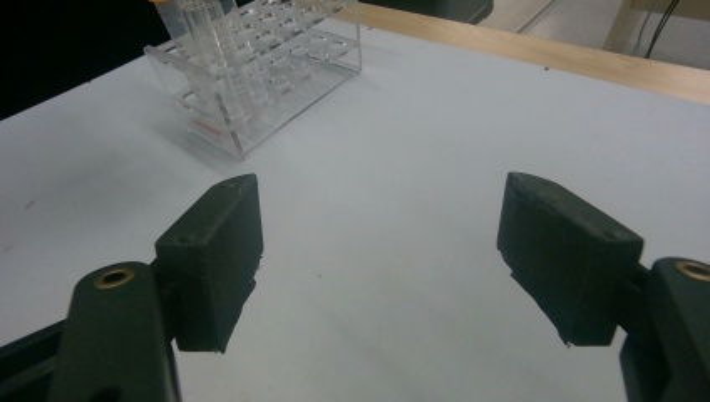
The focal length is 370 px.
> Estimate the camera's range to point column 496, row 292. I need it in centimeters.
19.3 centimeters
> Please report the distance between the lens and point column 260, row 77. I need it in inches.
10.6 inches
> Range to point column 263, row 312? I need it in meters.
0.197 meters
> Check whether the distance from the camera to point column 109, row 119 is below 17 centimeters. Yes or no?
no
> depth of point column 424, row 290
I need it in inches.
7.8 inches
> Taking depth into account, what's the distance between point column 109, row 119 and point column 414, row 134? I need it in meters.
0.285 meters
